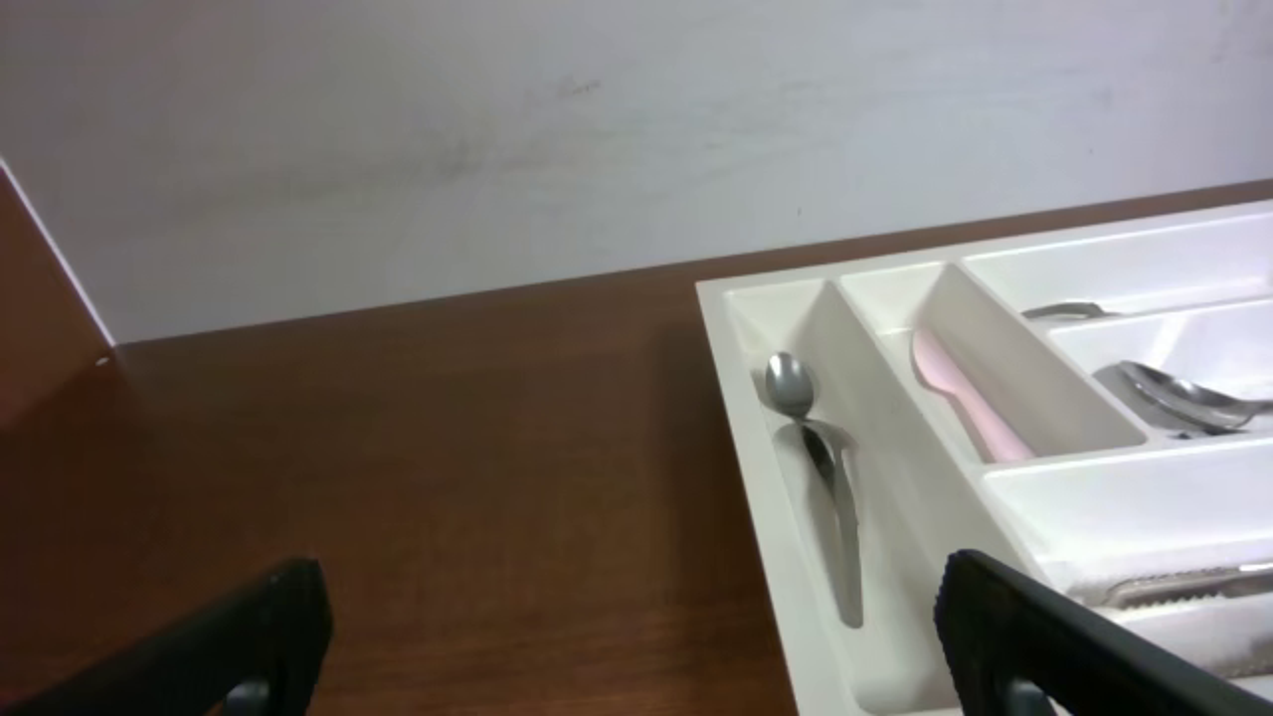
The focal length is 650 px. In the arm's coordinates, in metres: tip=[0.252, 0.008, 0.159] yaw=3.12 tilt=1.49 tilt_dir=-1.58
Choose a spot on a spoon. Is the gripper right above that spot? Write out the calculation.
Spoon: at (824, 464)
Spot straight below the gripper: below the image
Offset right in the image ~ 0.081 m
Offset up in the image ~ 0.208 m
Image right, in the arm's axes = (cos(yaw), sin(yaw)) = (cos(3.12), sin(3.12)) = (-1.000, 0.022)
Image up, in the arm's axes = (-sin(yaw), cos(yaw)) = (-0.022, -1.000)
Move = offset right * image right + offset up * image up = 0.081 * (-1.000, 0.022) + 0.208 * (-0.022, -1.000) = (-0.086, -0.206) m
Target = tip + move = (0.252, 0.008) + (-0.086, -0.206) = (0.166, -0.198) m
Length of the move = sqrt((-0.086)**2 + (-0.206)**2) = 0.223 m
Lined up (within 0.02 m)? 0.223 >= 0.02, so no
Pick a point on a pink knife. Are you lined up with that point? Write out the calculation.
Pink knife: at (963, 398)
Spot straight below the gripper: below the image
Offset right in the image ~ 0.173 m
Offset up in the image ~ 0.252 m
Image right, in the arm's axes = (cos(yaw), sin(yaw)) = (cos(3.12), sin(3.12)) = (-1.000, 0.022)
Image up, in the arm's axes = (-sin(yaw), cos(yaw)) = (-0.022, -1.000)
Move = offset right * image right + offset up * image up = 0.173 * (-1.000, 0.022) + 0.252 * (-0.022, -1.000) = (-0.179, -0.248) m
Target = tip + move = (0.252, 0.008) + (-0.179, -0.248) = (0.073, -0.240) m
Length of the move = sqrt((-0.179)**2 + (-0.248)**2) = 0.306 m
Lined up (within 0.02 m)? 0.306 >= 0.02, so no
